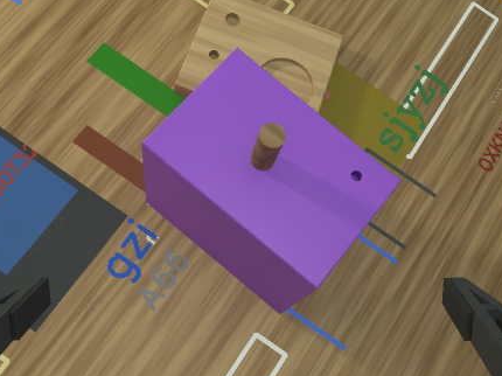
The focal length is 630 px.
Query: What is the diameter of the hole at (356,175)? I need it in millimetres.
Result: 4
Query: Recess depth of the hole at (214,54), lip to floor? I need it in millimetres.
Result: 4
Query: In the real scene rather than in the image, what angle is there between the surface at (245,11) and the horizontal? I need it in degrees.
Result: 0
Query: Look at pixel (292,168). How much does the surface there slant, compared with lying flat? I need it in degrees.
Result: 0
